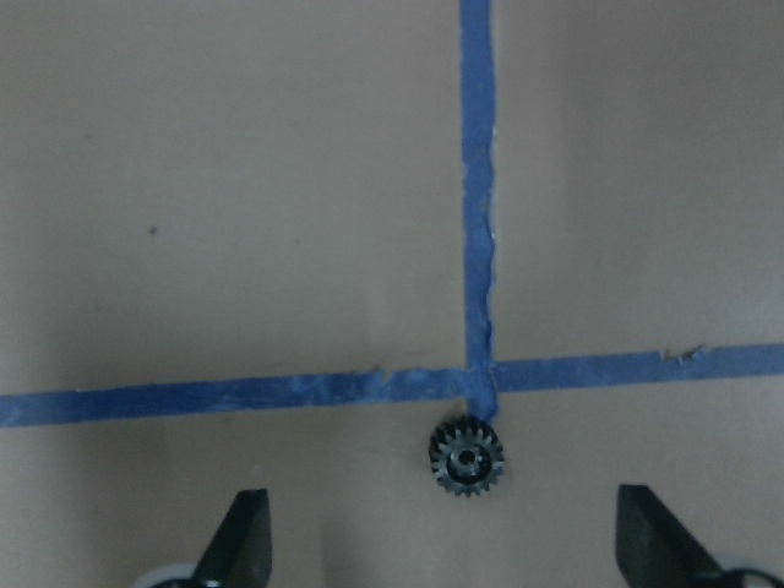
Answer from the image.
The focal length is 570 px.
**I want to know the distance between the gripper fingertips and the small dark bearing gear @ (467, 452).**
About 1.7 cm.

